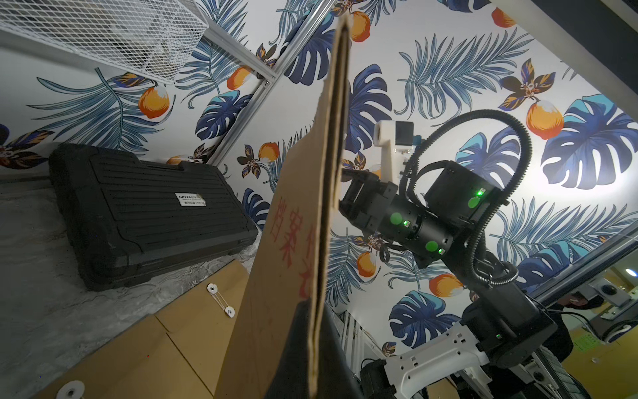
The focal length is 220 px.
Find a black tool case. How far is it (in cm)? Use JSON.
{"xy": [140, 231], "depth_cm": 40.0}
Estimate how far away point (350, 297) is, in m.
0.835
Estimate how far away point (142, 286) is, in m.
0.413
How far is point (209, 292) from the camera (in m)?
0.499
